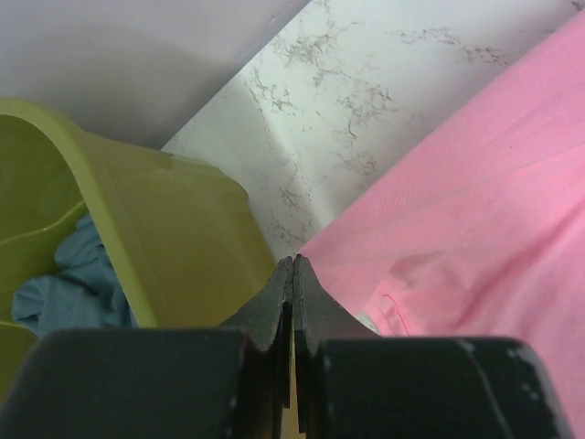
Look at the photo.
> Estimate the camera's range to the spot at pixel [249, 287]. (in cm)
23.0
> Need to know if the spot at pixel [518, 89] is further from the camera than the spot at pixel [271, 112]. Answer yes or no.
No
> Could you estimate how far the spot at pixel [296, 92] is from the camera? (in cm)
28.9
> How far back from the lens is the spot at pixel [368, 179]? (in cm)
27.1
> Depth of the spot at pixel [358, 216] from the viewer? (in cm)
22.3
